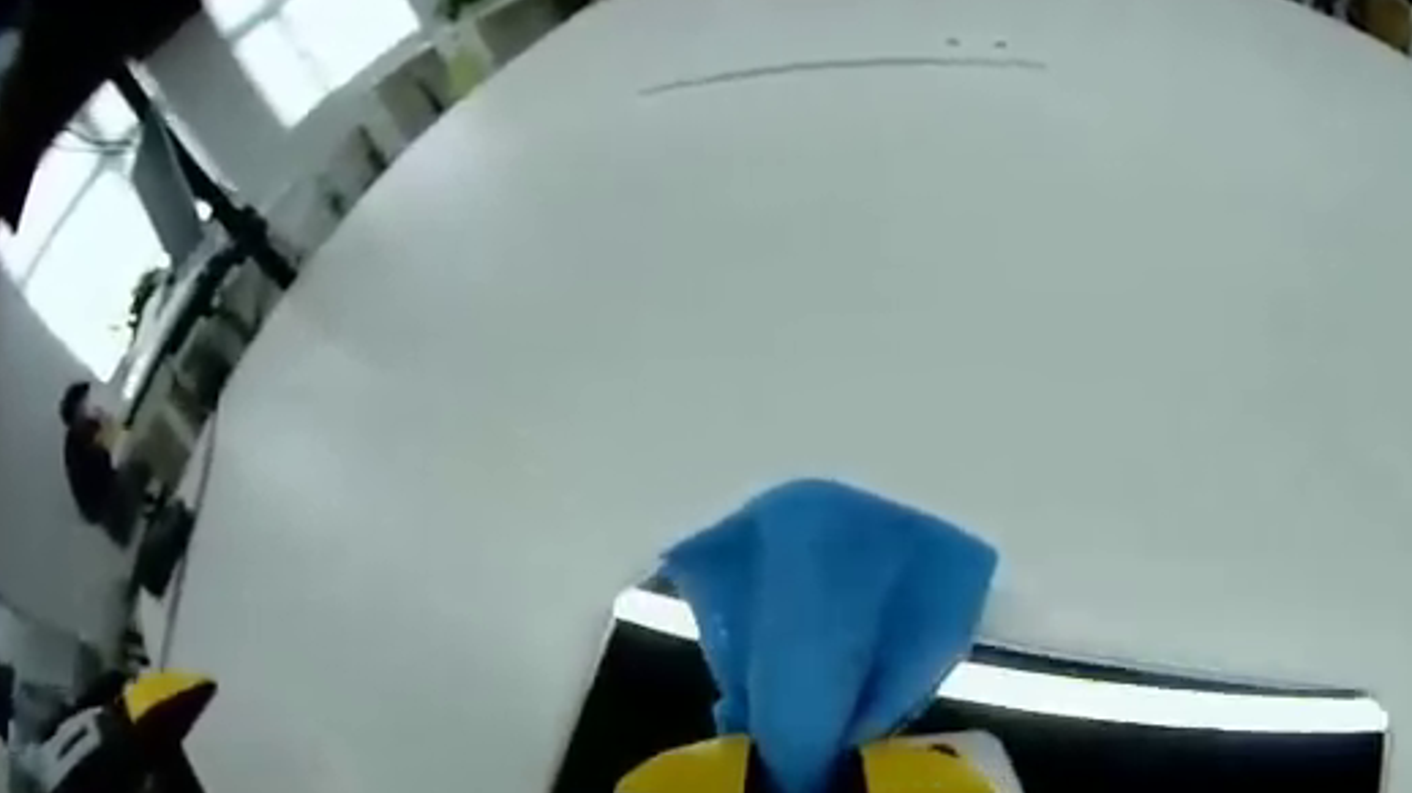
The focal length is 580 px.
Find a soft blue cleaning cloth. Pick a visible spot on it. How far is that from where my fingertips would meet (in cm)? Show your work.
Where the fingertips would meet: pixel (824, 719), depth ≈ 12.8 cm
Soft blue cleaning cloth: pixel (838, 600), depth ≈ 10.7 cm
Ahead = object depth - fingertip depth = 10.7 - 12.8 = -2.1 cm
Right of the fingertips ≈ 0.0 cm
Down from the fingertips ≈ -3.3 cm
Distance = √(ahead² + right² + down²) = √((-2.1)² + 0.0² + (-3.3)²) = 3.9 cm
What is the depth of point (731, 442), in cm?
18.5
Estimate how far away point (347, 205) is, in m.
3.031
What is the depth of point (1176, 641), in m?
0.120
